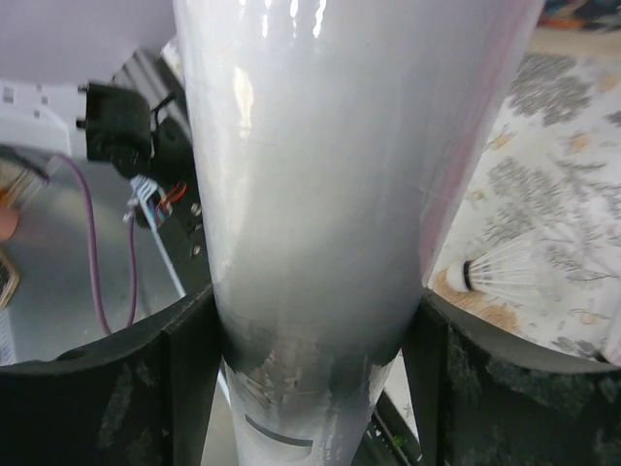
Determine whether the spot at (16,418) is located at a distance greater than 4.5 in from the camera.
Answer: no
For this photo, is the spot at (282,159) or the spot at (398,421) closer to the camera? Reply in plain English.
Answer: The spot at (282,159) sits closer.
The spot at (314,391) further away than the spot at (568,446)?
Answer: yes
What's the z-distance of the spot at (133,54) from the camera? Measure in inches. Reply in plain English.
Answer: 26.9 in, roughly.
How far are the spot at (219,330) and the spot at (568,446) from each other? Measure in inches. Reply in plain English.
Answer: I'd say 3.9 in.
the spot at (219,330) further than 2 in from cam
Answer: yes
